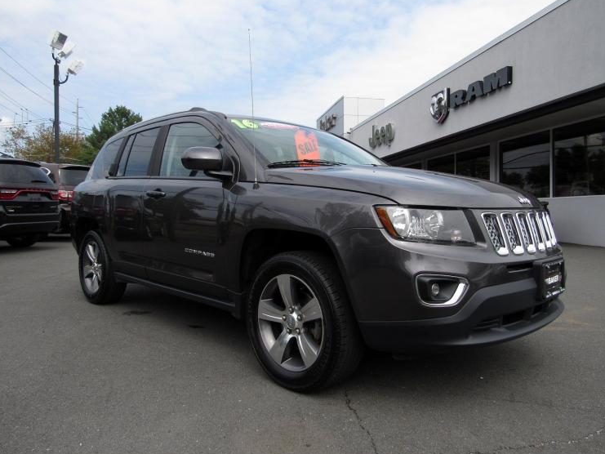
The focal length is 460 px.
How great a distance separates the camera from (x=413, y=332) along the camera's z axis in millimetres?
2308

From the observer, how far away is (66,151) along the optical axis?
4828cm

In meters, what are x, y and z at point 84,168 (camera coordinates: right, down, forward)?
(-5.55, -1.49, 11.76)

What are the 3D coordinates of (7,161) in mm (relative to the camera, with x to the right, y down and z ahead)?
(-5752, -1283, 9022)

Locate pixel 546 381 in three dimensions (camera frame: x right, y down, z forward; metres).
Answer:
(1.53, 0.97, 2.86)

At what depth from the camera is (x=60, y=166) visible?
11.5 meters

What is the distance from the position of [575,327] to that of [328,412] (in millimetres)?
2686

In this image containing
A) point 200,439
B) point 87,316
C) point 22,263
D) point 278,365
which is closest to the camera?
point 200,439

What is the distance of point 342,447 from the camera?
219 cm

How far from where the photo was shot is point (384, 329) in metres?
2.37

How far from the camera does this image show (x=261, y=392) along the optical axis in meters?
2.77

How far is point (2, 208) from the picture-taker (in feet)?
28.3

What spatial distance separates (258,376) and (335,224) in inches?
47.7

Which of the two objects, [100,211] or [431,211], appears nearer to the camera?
[431,211]

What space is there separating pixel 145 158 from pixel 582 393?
152 inches

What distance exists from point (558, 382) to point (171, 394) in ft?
7.83

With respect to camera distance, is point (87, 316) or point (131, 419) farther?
point (87, 316)

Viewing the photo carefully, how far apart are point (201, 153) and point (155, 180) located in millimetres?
1036

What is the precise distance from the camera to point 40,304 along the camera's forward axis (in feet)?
16.5

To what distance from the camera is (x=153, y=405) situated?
262 centimetres

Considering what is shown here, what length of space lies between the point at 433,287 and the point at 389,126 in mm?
16798

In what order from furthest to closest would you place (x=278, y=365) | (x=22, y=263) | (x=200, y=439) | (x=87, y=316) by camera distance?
(x=22, y=263) > (x=87, y=316) > (x=278, y=365) > (x=200, y=439)
